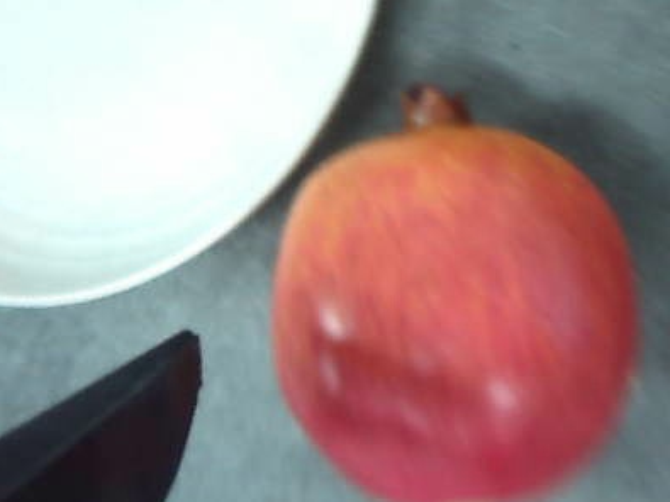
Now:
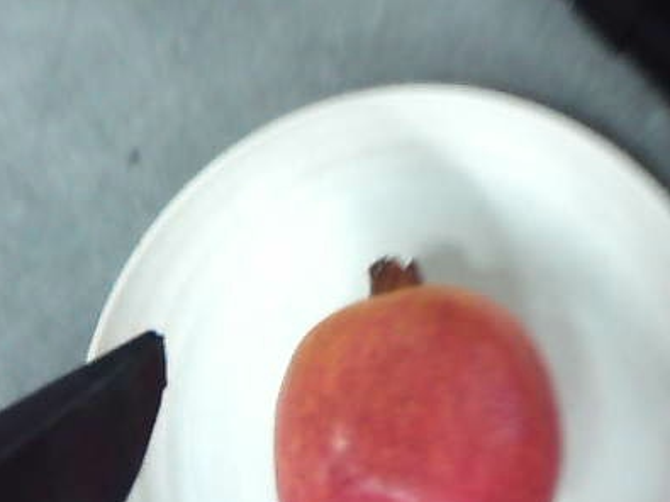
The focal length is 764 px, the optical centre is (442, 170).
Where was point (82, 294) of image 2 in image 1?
out of view
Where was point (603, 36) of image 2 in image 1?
out of view
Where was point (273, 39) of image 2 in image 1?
out of view
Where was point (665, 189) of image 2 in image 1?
out of view
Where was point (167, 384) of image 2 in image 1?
on the gripper
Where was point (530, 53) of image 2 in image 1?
out of view
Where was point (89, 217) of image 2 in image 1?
out of view
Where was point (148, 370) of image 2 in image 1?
on the gripper
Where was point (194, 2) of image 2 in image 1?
out of view
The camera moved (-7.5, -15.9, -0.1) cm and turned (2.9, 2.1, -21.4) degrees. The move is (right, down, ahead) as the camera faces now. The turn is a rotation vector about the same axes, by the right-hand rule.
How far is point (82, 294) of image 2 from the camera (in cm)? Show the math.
In image 1: out of view, so can't triangulate
Estimated depth ~ 26.8 cm
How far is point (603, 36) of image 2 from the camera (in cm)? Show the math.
In image 1: out of view, so can't triangulate
Estimated depth ~ 26.1 cm
